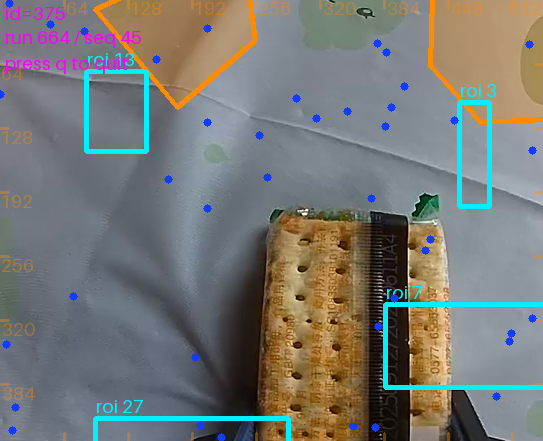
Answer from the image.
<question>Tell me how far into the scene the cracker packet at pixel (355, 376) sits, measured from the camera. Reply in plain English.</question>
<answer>Looks like 9.9 cm.</answer>
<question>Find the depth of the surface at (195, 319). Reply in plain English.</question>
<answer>Somewhere near 12.8 cm.</answer>
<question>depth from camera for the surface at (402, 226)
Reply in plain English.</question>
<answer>11.4 cm.</answer>
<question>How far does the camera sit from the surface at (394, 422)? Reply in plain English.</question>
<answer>Close to 9.3 cm.</answer>
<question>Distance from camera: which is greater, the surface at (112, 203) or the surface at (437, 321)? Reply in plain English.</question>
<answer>The more distant is the surface at (112, 203).</answer>
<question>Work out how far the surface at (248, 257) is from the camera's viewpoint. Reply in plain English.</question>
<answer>13.5 cm.</answer>
